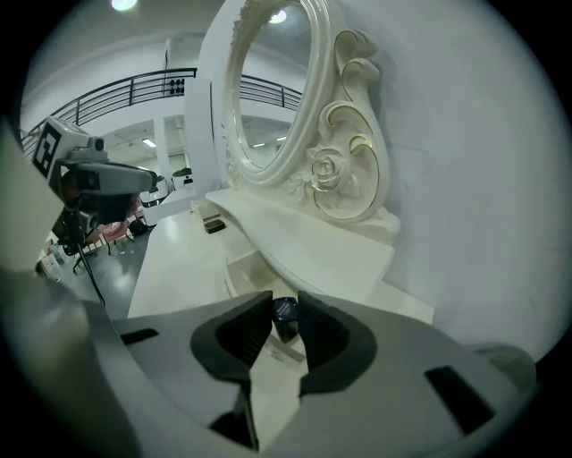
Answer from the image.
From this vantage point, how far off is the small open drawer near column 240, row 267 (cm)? approximately 20.4 centimetres
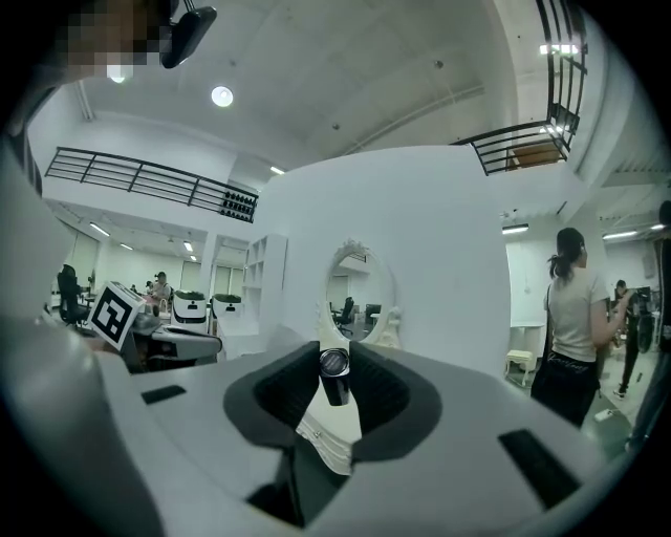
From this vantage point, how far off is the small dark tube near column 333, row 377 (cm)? approximately 9.9 centimetres
